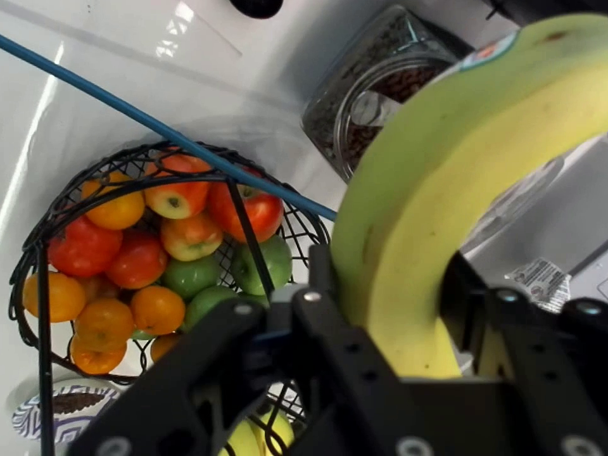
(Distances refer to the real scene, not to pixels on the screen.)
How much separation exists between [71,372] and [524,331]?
626 mm

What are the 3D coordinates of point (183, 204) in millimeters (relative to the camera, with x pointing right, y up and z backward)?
(-110, 21, -422)

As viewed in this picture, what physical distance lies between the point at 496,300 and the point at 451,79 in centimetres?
6.2

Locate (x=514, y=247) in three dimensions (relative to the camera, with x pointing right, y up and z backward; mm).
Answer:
(243, -22, -541)

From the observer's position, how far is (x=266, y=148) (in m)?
0.500

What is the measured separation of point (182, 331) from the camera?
0.488m

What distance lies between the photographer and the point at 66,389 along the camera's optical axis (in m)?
0.611

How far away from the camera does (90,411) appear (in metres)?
0.661

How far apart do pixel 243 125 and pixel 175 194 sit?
10.9 cm

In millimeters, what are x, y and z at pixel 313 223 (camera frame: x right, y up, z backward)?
(10, 4, -467)

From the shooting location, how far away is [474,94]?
0.122 metres

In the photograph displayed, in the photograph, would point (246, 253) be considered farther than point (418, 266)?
Yes

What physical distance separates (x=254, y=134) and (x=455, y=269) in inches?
14.51

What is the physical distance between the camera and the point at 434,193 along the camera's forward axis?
126mm

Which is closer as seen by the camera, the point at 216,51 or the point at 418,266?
the point at 418,266

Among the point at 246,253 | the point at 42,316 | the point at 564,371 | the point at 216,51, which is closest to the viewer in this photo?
the point at 564,371

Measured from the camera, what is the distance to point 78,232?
1.362 ft

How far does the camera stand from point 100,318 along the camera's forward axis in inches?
17.42

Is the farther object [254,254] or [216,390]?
[254,254]

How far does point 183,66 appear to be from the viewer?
412 millimetres

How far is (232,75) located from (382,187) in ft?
1.108

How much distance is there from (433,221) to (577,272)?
444 millimetres

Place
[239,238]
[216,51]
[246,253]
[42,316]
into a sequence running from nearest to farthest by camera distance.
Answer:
1. [42,316]
2. [216,51]
3. [239,238]
4. [246,253]
